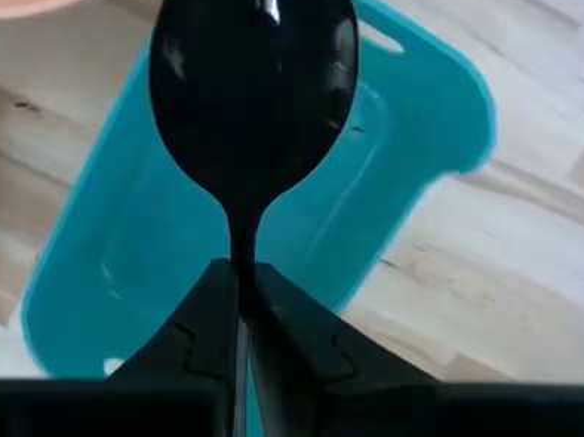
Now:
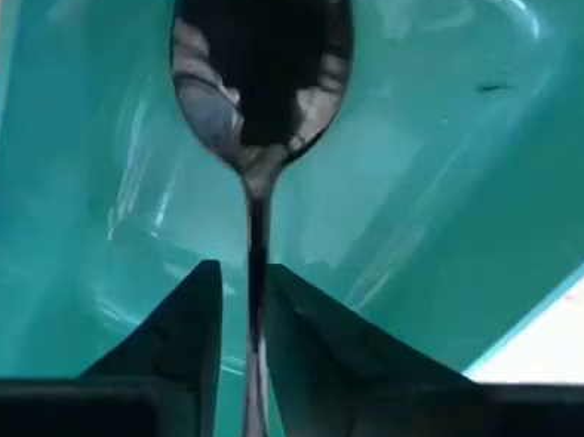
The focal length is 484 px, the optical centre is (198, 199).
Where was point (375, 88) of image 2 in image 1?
hidden
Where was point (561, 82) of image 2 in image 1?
[391, 127]
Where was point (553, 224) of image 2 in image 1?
[389, 195]
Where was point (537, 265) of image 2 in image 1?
[382, 217]
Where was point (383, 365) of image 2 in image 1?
on the gripper
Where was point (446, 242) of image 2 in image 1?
[338, 222]
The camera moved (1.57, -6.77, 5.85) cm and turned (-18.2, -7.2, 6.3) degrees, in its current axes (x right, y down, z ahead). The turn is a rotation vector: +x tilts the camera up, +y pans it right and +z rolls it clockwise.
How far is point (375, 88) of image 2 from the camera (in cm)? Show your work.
In image 1: hidden, so can't triangulate
Depth by eye ≈ 10.9 cm
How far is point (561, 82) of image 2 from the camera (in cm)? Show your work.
In image 1: (391, 127)
Lens distortion: small
With the camera's turn undone = (391, 127) rotated by (18.2, 7.2, -6.3) degrees = (474, -85)
Disparity in y = -85 - 82 = -167 px
Pixels from centre = -85 - 199 = -284 px
Depth = (focal length · move down - pixels from centre · move ahead) / disparity = (484 · (-6.77) - (-284) · 5.85) / (-167) = (-3276.68 - (-1661.4)) / (-167) = -1615.28 / (-167) = 9.7 cm
